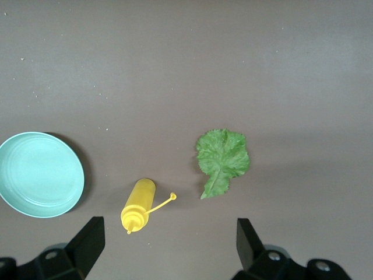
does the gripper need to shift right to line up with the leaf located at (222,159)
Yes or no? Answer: yes
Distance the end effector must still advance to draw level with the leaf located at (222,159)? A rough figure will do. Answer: 33 cm
